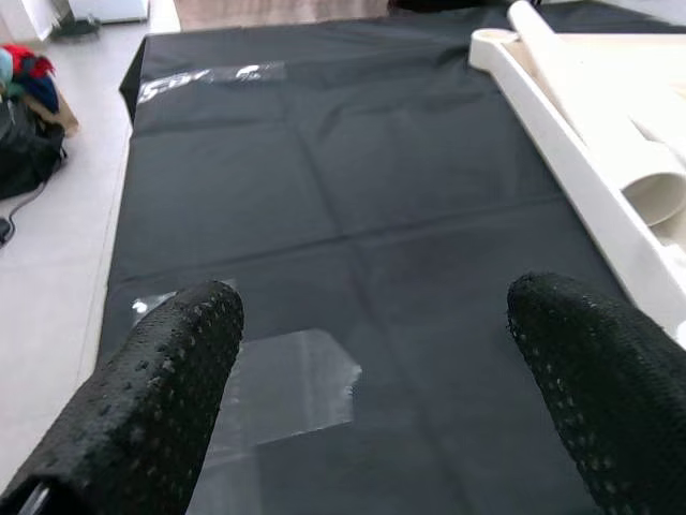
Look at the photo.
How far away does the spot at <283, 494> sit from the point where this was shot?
Looks like 6.4 inches.
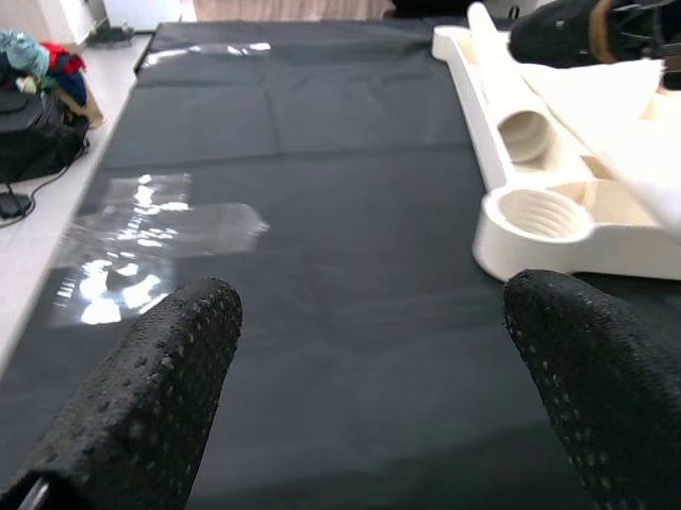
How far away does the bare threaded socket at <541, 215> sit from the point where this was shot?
Looks like 9.6 inches.
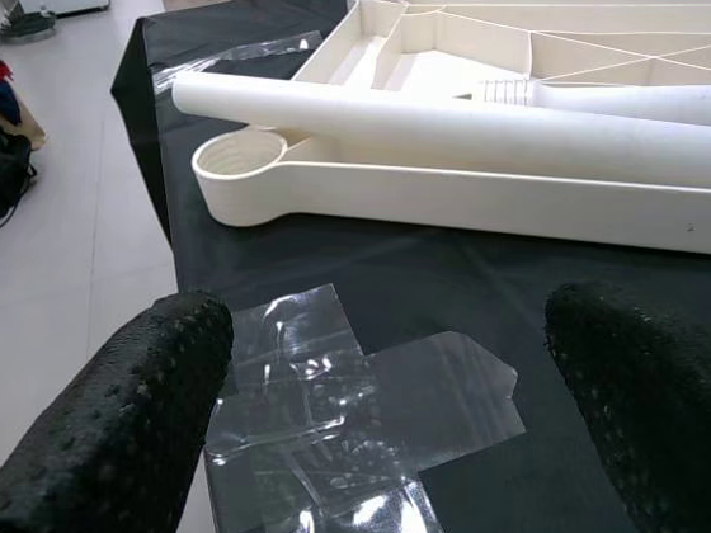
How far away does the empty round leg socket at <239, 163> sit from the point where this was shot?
Looks like 11.5 inches.
